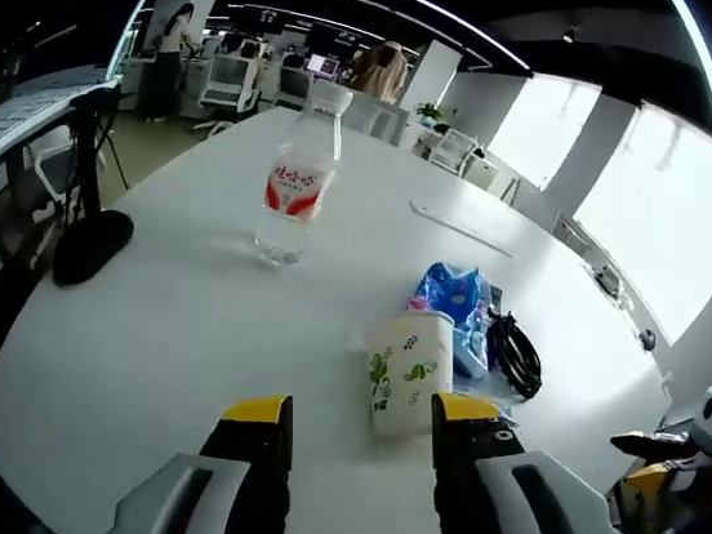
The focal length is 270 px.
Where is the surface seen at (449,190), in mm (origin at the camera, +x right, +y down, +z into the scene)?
(287, -239, 786)

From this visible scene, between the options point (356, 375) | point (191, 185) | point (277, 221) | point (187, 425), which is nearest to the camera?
point (187, 425)

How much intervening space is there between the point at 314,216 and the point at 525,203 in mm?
1605

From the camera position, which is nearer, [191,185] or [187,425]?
[187,425]

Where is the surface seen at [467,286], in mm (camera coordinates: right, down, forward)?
(130, 23, 300)

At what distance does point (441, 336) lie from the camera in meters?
0.177

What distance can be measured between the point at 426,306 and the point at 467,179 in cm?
338.3

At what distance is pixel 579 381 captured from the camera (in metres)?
0.321

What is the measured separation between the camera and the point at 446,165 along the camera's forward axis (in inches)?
121.99

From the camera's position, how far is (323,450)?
0.150 metres

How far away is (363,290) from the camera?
28.6 centimetres

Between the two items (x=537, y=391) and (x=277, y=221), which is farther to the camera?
(x=537, y=391)

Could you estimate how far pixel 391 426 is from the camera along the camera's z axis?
6.00 inches

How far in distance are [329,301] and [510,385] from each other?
0.722 ft

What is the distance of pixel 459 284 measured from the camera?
312mm

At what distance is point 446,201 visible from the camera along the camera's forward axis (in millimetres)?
670

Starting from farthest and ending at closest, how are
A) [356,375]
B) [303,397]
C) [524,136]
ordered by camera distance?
[524,136] > [356,375] > [303,397]

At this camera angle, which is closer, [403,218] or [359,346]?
[359,346]

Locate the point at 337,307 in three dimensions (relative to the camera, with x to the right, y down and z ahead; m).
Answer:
(-0.018, 0.038, 0.255)

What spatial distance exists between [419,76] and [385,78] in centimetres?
330.0

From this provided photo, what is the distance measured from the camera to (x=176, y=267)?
0.209 metres

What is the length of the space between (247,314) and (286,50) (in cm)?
360.5

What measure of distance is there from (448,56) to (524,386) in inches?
244.48
